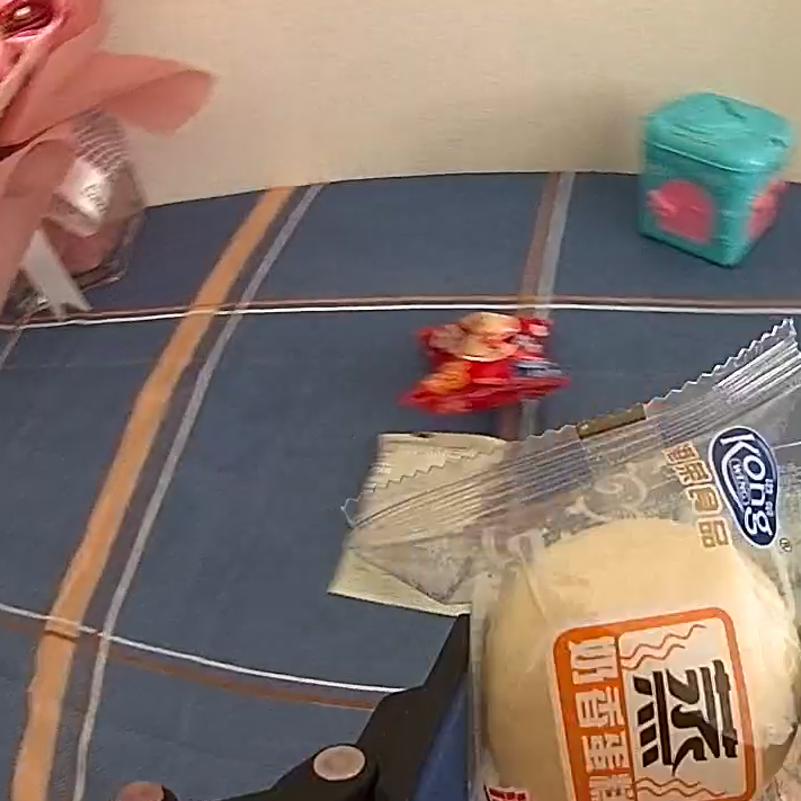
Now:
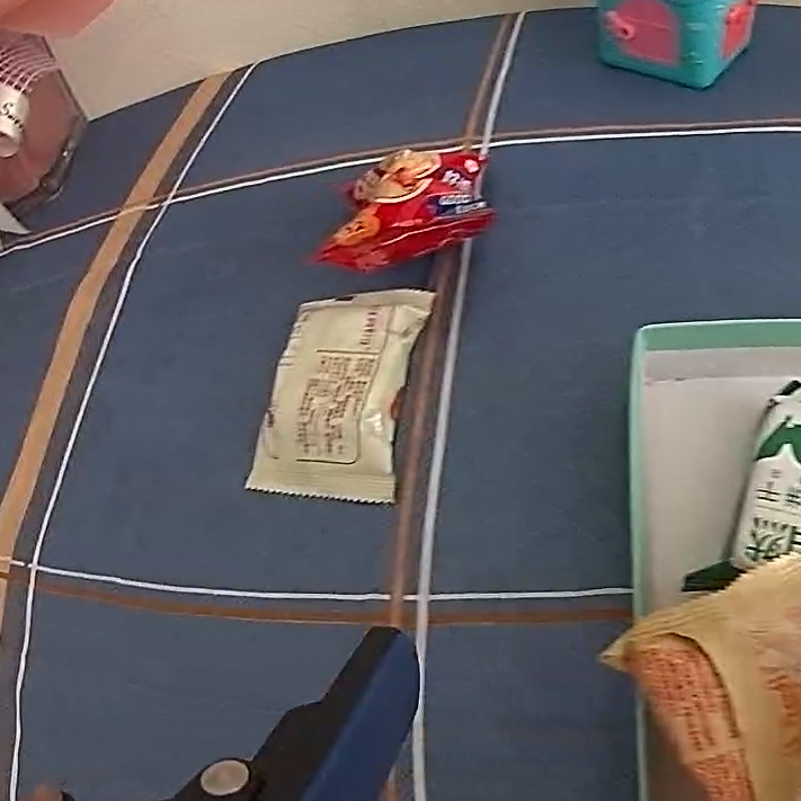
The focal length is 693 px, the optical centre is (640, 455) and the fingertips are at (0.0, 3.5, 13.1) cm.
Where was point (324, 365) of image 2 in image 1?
[408, 494]
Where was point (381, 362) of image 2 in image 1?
[459, 496]
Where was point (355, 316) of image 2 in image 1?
[436, 454]
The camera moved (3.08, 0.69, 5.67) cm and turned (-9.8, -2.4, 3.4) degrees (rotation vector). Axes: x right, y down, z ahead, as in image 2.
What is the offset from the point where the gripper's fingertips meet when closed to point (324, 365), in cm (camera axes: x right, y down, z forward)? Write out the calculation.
Same point in image 1: (408, 494)
Lens distortion: too large to triangulate
Estimated depth: about 24.3 cm
Right of the camera: about -12.0 cm
Down from the camera: about -3.4 cm
From the fingertips = (right, down, depth) - fingertips = (-12.0, -3.4, 24.3) - (0.0, 3.5, 13.1) = (-12.0, -6.9, 11.2) cm
Would the fingertips close on that exact spot? no
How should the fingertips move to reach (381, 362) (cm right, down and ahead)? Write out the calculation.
Same point in image 1: (459, 496)
Lens distortion: too large to triangulate
Estimated depth: about 24.4 cm
Right of the camera: about -9.7 cm
Down from the camera: about -3.5 cm
From the fingertips = (right, down, depth) - fingertips = (-9.7, -3.5, 24.4) - (0.0, 3.5, 13.1) = (-9.7, -7.0, 11.3) cm
Would the fingertips close on that exact spot? no
